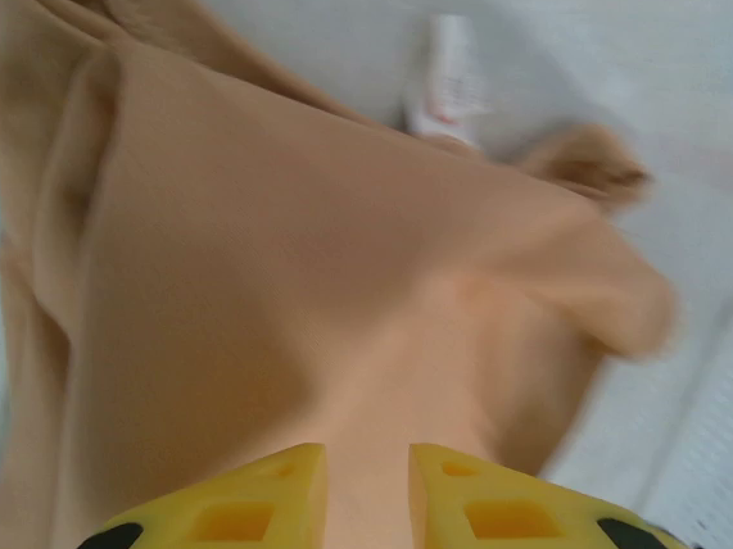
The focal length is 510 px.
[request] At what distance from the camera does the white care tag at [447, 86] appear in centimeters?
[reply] 14 cm
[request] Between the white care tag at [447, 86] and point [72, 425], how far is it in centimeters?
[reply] 13 cm
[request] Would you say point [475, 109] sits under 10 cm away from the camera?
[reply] no
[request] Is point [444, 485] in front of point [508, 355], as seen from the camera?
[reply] yes
